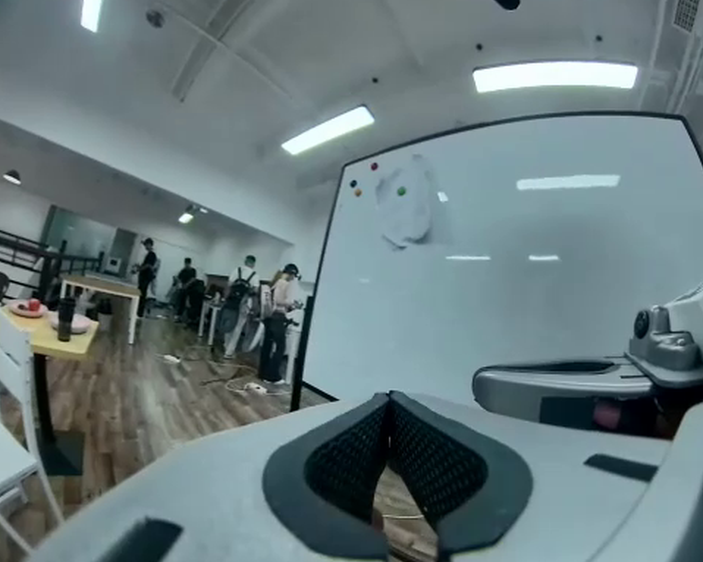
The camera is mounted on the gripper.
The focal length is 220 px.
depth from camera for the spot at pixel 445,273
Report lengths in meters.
Around 0.520 m.

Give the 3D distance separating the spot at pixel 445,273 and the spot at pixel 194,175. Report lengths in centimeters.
Around 317.3 cm.

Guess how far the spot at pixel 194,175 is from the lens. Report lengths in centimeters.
Around 237.8 cm.

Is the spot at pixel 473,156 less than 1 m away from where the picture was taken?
Yes.

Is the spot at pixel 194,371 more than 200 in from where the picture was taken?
No.

